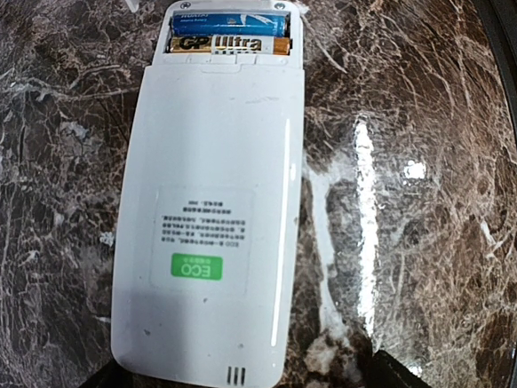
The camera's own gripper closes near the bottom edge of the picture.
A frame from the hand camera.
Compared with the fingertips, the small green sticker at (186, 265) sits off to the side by 1.9 centimetres to the left.
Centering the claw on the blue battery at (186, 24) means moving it 2.4 centimetres to the left and 11.1 centimetres up.
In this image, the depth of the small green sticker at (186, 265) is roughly 8.4 centimetres.
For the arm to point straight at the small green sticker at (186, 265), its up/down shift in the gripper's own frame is 3.9 centimetres up.
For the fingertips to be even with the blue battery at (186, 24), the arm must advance 5.4 centimetres.
